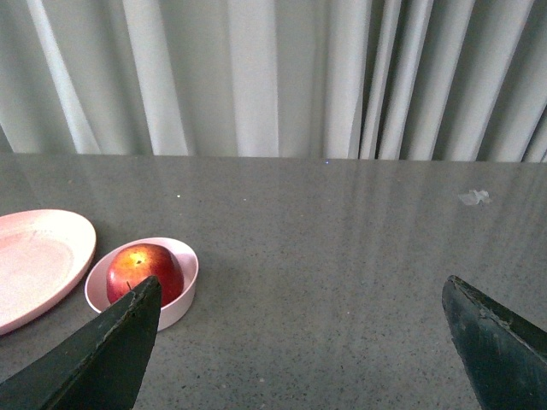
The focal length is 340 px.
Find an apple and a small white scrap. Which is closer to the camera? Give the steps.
Apple: at (139, 260), depth ≈ 34.4 cm
Small white scrap: at (472, 198), depth ≈ 59.1 cm
Compare the depths: 34.4 < 59.1
Closer to the camera: apple
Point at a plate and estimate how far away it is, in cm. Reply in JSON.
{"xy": [46, 243], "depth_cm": 48.5}
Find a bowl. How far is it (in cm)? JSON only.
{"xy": [173, 311], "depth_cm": 36.0}
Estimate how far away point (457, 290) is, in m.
0.093
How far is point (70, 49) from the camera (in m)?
0.627
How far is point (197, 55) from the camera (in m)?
0.650
